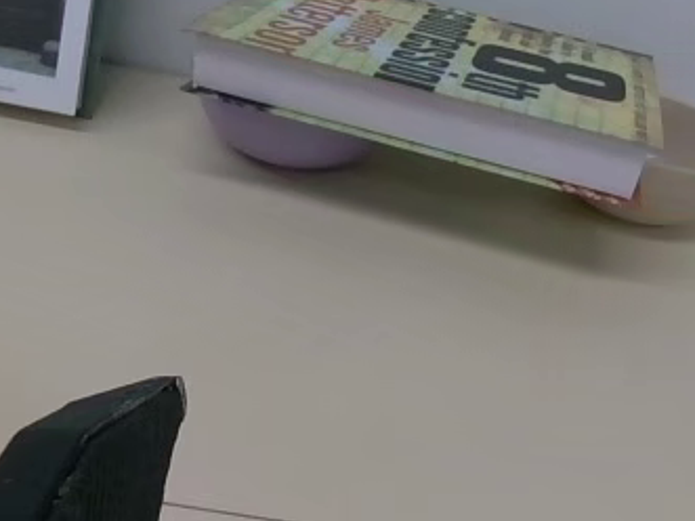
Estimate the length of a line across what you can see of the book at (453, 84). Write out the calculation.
Physical span ≈ 26.5 cm
Endpoints: (197, 21), (660, 135)
Span in pixels = √((660 − 197)² + (135 − 21)²) = 477 px
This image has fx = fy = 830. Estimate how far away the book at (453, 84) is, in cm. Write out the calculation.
Distance = focal length × physical span / span in pixels = 830 × 26.5 / 477 = 46.1 cm
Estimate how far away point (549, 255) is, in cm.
48.5
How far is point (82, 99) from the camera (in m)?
0.521
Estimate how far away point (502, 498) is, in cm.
31.6
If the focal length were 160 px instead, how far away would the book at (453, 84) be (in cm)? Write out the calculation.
Distance = focal length × physical span / span in pixels = 160 × 26.5 / 477 = 8.9 cm
